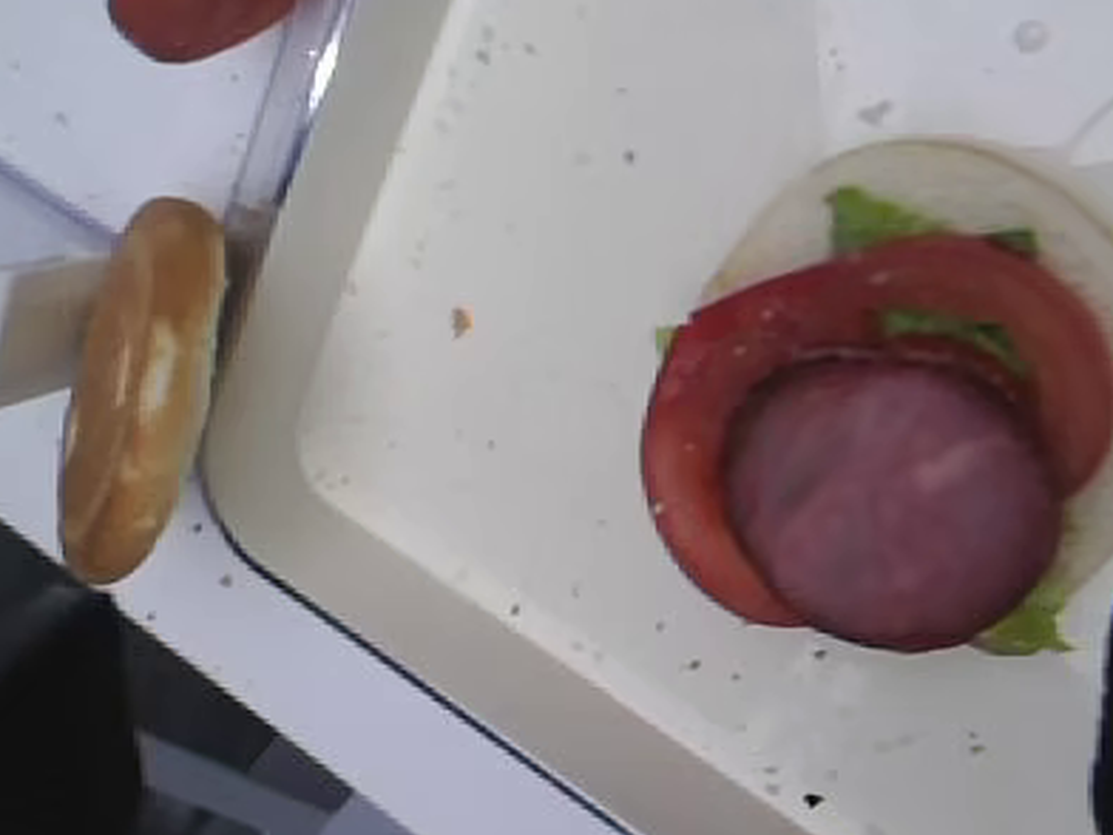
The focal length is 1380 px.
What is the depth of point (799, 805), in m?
0.31
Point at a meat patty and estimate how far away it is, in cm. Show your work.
Location: (890, 501)
Edges: (728, 504), (1057, 504)
Size in the image = 1057 - 728 = 329 px
Actual size: about 5.9 cm
Distance from the camera = focal length * actual size / size in the image = 1380 * 5.9 / 329 = 24.7 cm
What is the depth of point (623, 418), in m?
0.31
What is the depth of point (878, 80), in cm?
26.9
